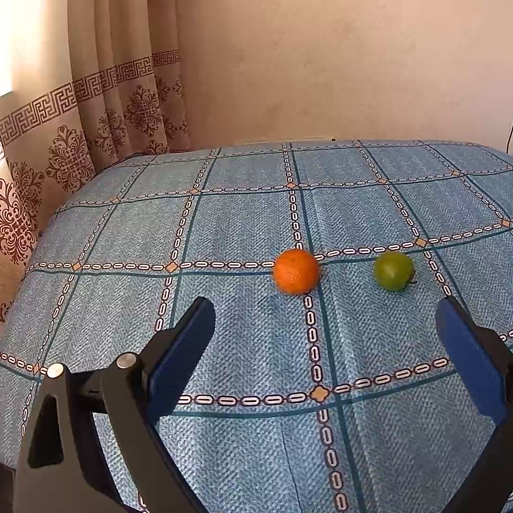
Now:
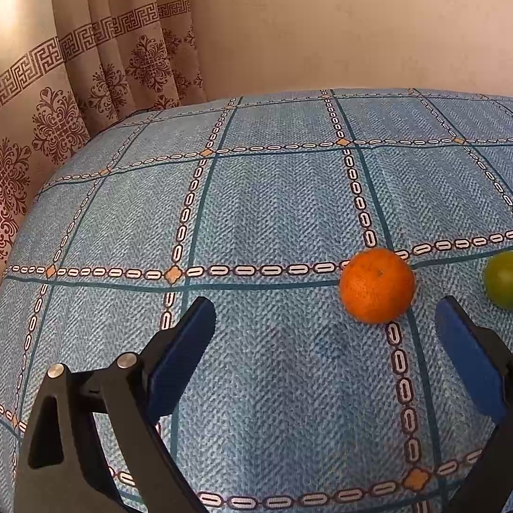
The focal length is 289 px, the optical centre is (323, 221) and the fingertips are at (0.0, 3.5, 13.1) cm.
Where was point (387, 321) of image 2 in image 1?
[304, 294]
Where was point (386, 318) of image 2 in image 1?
[301, 291]
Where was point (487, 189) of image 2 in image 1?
[394, 215]
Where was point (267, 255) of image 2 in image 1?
[232, 256]
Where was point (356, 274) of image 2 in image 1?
[281, 263]
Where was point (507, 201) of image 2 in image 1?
[409, 222]
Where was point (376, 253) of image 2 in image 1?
[295, 251]
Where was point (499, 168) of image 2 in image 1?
[410, 200]
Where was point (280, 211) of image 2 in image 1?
[242, 230]
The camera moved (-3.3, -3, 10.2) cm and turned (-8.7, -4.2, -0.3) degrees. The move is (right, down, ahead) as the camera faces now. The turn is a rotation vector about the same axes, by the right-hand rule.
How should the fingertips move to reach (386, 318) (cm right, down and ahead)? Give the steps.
Match in image 1: (301, 291)
Lens distortion: too large to triangulate
Depth ≈ 13.8 cm
Right of the camera ≈ 3.2 cm
Down from the camera ≈ 4.9 cm
Offset = (right, down, depth) - fingertips = (3.2, 4.9, 13.8) - (0.0, 3.5, 13.1) = (3.2, 1.4, 0.7) cm
Between the fingers? maybe
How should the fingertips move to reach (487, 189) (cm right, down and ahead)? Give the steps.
Match in image 1: (394, 215)
Lens distortion: too large to triangulate
Depth ≈ 21.9 cm
Right of the camera ≈ 14.2 cm
Down from the camera ≈ -2.7 cm
Offset = (right, down, depth) - fingertips = (14.2, -2.7, 21.9) - (0.0, 3.5, 13.1) = (14.2, -6.2, 8.8) cm
Between the fingers? no
